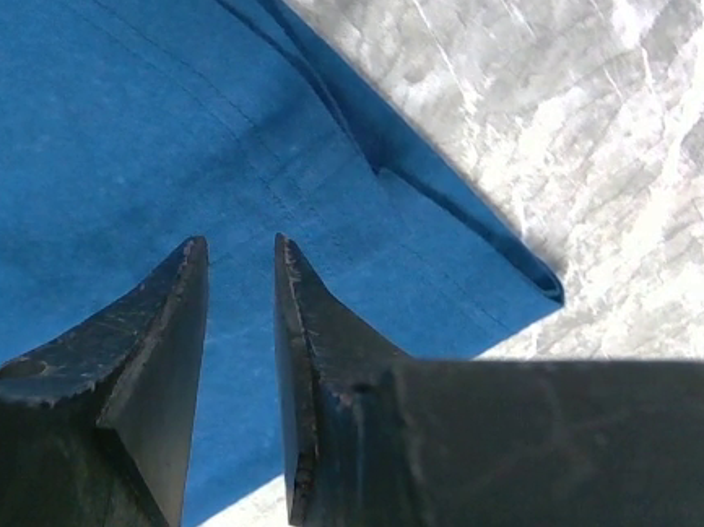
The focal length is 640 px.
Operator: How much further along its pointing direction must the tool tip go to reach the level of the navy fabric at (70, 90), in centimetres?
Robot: Roughly 4.7 cm ahead of the tips.
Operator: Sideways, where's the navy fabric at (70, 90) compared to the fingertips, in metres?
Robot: Approximately 0.047 m to the left.
